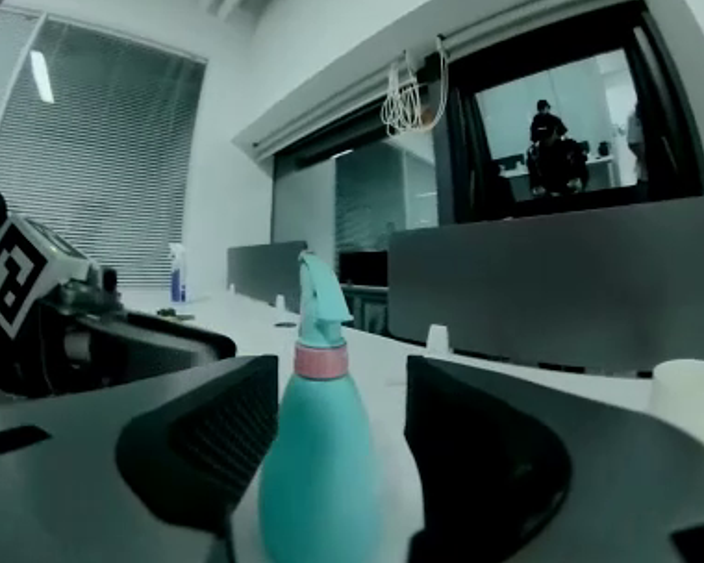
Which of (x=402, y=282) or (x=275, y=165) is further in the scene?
(x=275, y=165)

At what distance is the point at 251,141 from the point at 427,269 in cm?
163.0

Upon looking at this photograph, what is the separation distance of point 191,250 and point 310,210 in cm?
78.6

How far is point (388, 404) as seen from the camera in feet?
1.214

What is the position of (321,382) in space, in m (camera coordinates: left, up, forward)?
(0.016, -0.054, 0.149)

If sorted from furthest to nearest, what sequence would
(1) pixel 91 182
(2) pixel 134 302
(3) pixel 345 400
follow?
(1) pixel 91 182 → (2) pixel 134 302 → (3) pixel 345 400

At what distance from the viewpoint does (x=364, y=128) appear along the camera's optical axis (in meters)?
1.357

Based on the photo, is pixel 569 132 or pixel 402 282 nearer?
pixel 402 282

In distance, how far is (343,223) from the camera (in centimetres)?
154.7

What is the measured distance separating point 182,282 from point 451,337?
1025mm

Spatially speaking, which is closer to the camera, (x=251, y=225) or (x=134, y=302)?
(x=134, y=302)

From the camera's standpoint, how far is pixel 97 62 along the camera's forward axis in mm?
951

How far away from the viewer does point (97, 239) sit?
118.9 cm

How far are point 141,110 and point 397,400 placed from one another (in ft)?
6.359

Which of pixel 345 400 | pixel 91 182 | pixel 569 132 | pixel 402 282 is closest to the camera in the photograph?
pixel 345 400

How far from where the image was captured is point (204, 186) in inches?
61.76

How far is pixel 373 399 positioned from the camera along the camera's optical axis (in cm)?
38.6

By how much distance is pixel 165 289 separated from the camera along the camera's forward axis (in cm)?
146.8

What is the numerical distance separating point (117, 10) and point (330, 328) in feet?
7.696

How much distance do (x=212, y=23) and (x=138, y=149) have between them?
1.137 m

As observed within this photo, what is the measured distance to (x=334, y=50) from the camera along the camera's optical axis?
91.2cm

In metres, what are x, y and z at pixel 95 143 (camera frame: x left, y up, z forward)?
(1.432, 0.694, 1.082)

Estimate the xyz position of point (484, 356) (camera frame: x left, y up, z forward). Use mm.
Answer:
(-243, -144, 502)
